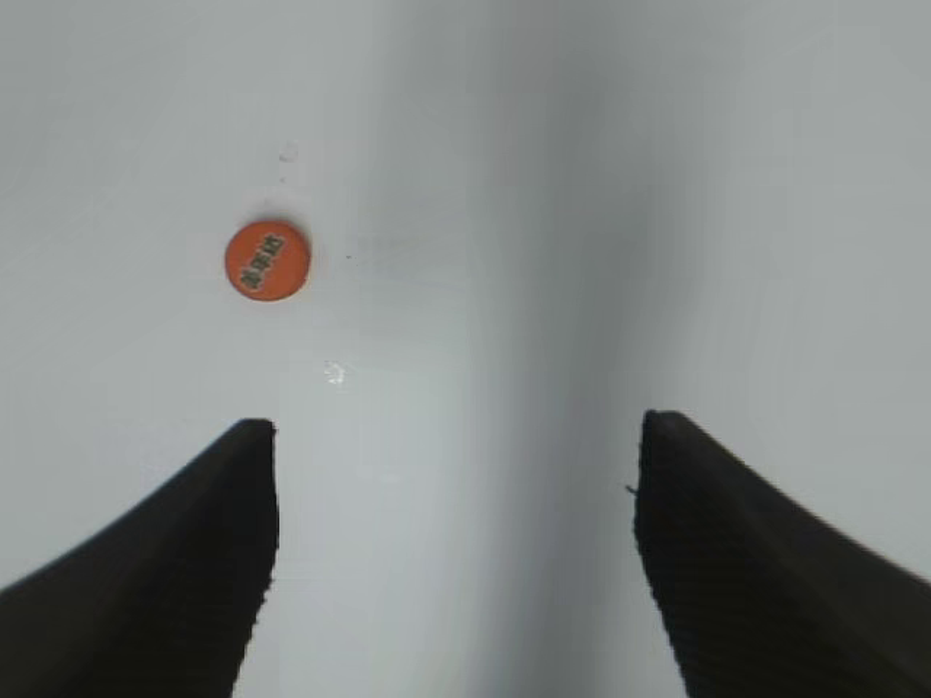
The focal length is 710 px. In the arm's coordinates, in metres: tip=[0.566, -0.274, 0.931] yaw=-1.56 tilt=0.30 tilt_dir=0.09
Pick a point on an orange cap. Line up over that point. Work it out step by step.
Orange cap: pixel (269, 253)
Going straight down, the gripper lands at: (464, 338)
Gap right in the image ≈ -0.069 m
Gap up in the image ≈ 0.032 m
Image right, in the arm's axes = (cos(yaw), sin(yaw)) = (cos(-1.56), sin(-1.56)) = (0.011, -1.000)
Image up, in the arm's axes = (-sin(yaw), cos(yaw)) = (1.000, 0.011)
Move = gap right × image right + gap up × image up = -0.069 × (0.011, -1.000) + 0.032 × (1.000, 0.011) = (0.031, 0.069) m
New position = tip + move = (0.566, -0.274) + (0.031, 0.069) = (0.597, -0.205) m
Distance to move = √(0.031² + 0.069²) = 0.076 m
Lined up before the move (within 0.02 m)? 0.076 ≥ 0.02, so no
